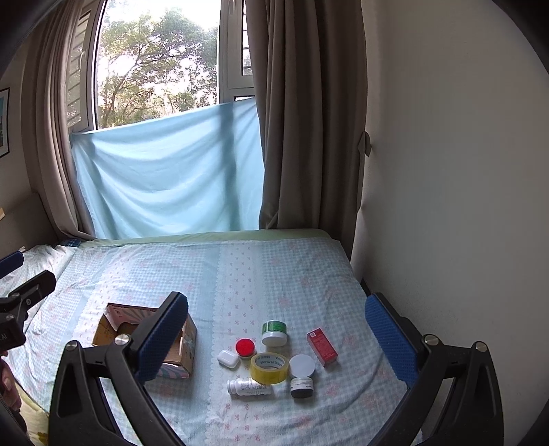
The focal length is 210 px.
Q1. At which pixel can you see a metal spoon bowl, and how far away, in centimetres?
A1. Not in this picture.

Q2. what depth is point (418, 296) at
A2. Roughly 53.6 cm.

Q3. Where in the image can you see a blue cloth?
A3. (165, 178)

Q4. Tell me the distance from the viewpoint to point (401, 268).
A4. Roughly 63.7 cm.

Q5. the depth at the wall located at (446, 206)?
A5. Roughly 41.6 cm.

Q6. please estimate depth for the bed located at (240, 274)
A6. Roughly 73.4 cm.

